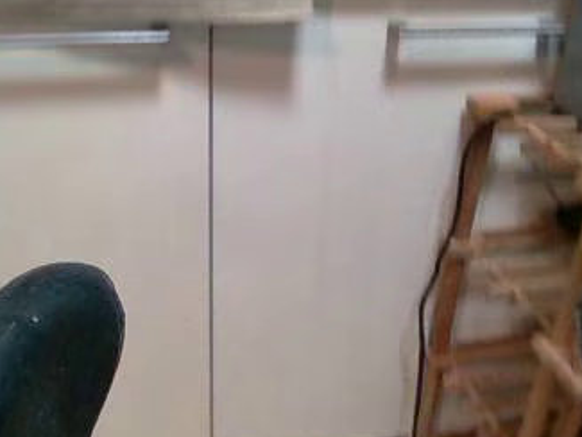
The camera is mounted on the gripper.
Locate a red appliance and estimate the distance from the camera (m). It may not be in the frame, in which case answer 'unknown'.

unknown

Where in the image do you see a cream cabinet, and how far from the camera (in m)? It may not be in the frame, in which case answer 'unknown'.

x=197, y=196, 0.792 meters

